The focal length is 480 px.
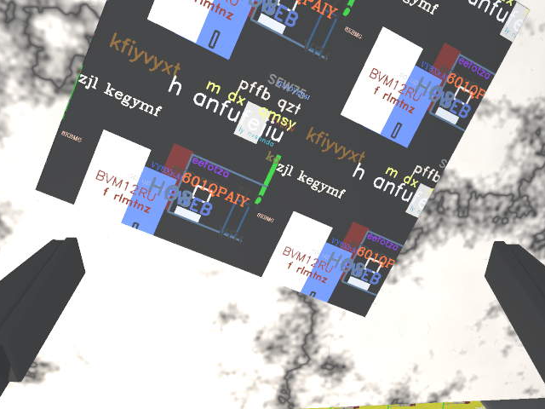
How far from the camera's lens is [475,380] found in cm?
39.5

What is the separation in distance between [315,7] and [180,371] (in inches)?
10.79

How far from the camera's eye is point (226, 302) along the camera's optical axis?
0.351 m

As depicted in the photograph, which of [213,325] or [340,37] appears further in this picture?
[213,325]

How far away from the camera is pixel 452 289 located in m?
0.370

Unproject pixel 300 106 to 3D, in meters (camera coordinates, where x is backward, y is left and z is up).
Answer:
(-0.228, -0.013, 0.047)

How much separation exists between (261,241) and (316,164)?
4.8cm

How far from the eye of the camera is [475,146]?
34.3 centimetres

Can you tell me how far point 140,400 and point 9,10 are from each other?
0.281 m

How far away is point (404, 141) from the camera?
0.238m

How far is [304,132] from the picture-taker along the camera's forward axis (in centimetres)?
23.2

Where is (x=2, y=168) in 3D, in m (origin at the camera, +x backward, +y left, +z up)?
(-0.310, 0.173, 0.023)

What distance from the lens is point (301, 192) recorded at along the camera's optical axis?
0.784 ft

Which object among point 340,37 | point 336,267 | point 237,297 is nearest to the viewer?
point 340,37

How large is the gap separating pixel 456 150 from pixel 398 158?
0.407ft

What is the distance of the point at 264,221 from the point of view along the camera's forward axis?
0.789 feet

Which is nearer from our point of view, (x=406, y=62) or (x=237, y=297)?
(x=406, y=62)
